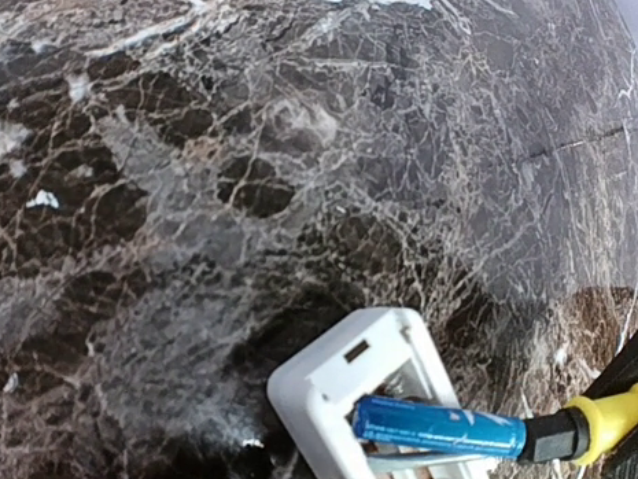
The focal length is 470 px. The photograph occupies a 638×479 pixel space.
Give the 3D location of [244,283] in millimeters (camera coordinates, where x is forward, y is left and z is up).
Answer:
(103, 16, -10)

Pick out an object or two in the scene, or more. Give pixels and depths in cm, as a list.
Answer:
- blue battery (438, 426): 9.5 cm

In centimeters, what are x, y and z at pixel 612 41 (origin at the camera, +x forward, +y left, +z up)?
(35.3, -27.4, 18.2)

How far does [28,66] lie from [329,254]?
0.273ft

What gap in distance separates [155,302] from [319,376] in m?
0.036

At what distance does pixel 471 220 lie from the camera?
15.6 cm

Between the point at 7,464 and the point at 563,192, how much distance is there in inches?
9.30

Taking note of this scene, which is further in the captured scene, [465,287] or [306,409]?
[465,287]

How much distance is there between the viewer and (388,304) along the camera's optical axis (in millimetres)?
128

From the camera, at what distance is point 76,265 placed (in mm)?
81

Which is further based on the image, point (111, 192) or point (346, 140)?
point (346, 140)

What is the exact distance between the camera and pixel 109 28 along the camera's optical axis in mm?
92

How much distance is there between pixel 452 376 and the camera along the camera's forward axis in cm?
13.9

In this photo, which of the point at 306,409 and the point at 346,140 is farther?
the point at 346,140

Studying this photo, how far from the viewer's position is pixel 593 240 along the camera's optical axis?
0.226 meters

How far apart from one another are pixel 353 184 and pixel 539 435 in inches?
3.20

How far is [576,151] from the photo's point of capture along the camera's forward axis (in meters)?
0.232

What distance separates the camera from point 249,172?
108mm
